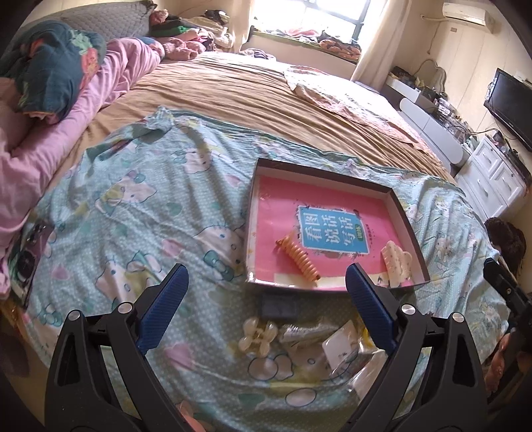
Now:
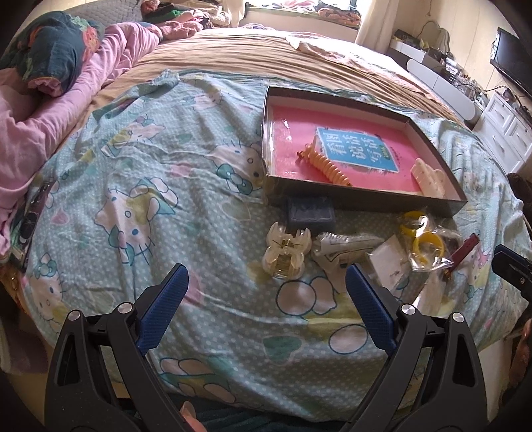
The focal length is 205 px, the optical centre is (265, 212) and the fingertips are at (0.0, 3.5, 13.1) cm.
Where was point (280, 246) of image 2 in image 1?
[252, 337]
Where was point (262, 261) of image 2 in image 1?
[239, 344]
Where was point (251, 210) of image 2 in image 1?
[232, 297]
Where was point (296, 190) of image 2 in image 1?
[269, 290]
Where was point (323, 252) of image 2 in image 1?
[285, 340]
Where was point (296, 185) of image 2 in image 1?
[269, 288]
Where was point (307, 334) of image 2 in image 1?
[269, 393]
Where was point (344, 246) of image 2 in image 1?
[303, 337]
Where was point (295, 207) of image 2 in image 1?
[267, 303]
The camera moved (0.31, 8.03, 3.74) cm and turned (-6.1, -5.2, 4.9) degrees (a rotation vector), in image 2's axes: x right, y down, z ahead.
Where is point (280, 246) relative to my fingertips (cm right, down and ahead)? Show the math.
Match in image 1: (252, 337)
Lens distortion: too large to triangulate
Depth ≈ 15.5 cm
Right of the camera = (x − centre x) × depth / focal length = (280 − 265) × 15.5 / 205 = 1.1 cm
Down from the camera = (y − centre y) × depth / focal length = (246 − 212) × 15.5 / 205 = 2.6 cm
From the fingertips = (right, down, depth) − fingertips = (1.1, 2.6, 15.5) − (0.0, 3.5, 13.1) = (1.1, -0.9, 2.4) cm
Between the fingers? no
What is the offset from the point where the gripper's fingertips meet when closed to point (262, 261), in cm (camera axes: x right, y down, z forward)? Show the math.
Match in image 1: (239, 344)
Lens distortion: too large to triangulate
Depth ≈ 16.0 cm
Right of the camera = (x − centre x) × depth / focal length = (262 − 265) × 16.0 / 205 = -0.2 cm
Down from the camera = (y − centre y) × depth / focal length = (261 − 212) × 16.0 / 205 = 3.8 cm
From the fingertips = (right, down, depth) − fingertips = (-0.2, 3.8, 16.0) − (0.0, 3.5, 13.1) = (-0.2, 0.3, 2.9) cm
Between the fingers? no
